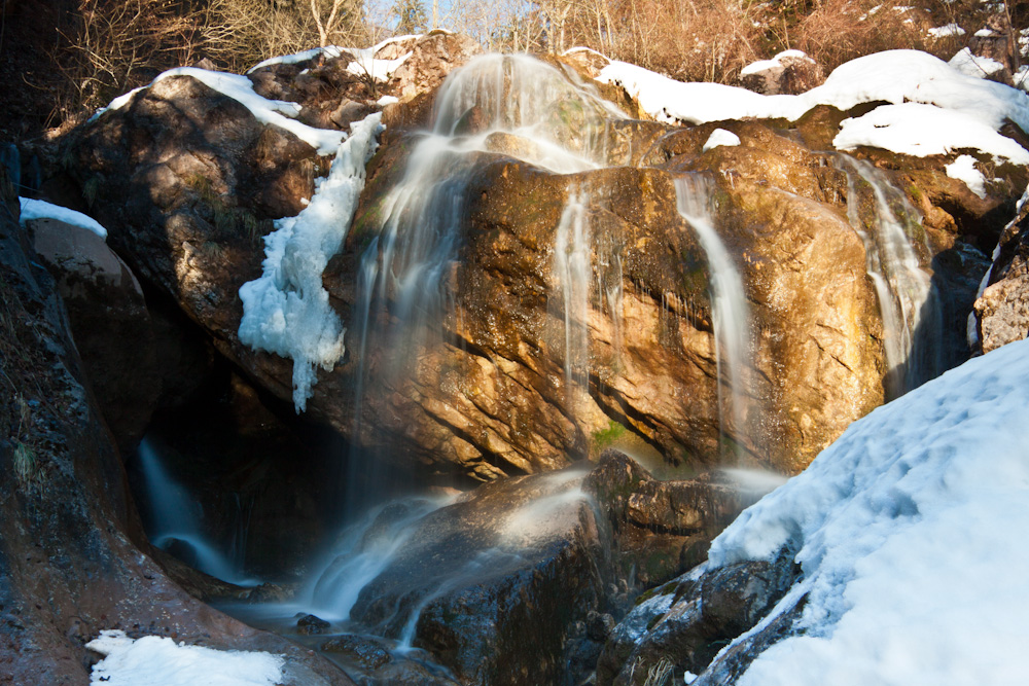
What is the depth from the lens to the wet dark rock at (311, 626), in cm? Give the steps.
Edge pixels: (296, 625), (331, 625)
Physical size across the line of sight ≈ 27.5 cm
Size in pixels = 331 - 296 = 35 px
Focal length ≈ 670 px
Distance = focal length · physical size / size in pixels = 670 · 27.5 / 35 = 526.4 cm
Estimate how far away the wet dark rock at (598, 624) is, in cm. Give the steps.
Edge pixels: (599, 612), (599, 642)
Physical size across the line of sight ≈ 23.2 cm
Size in pixels = 642 - 612 = 30 px
Distance = focal length · physical size / size in pixels = 670 · 23.2 / 30 = 518.1 cm
